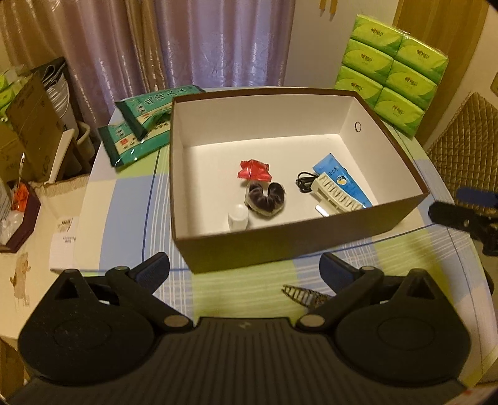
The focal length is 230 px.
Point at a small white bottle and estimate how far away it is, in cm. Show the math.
Pixel: (238, 216)
Opposite edges: (227, 217), (248, 217)
Apparent span = 248 − 227 = 21 px
Actual span ≈ 2.8 cm
Distance from the camera = focal length × actual span / apparent span = 230 × 2.8 / 21 = 30.7 cm
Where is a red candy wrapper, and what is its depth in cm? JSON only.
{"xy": [253, 169], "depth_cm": 36.2}
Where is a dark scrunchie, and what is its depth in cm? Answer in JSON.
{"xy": [265, 199], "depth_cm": 32.8}
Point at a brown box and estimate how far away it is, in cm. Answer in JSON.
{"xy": [280, 246], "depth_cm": 26.8}
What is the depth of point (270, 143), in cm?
44.8
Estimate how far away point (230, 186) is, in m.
0.388
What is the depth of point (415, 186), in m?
0.281
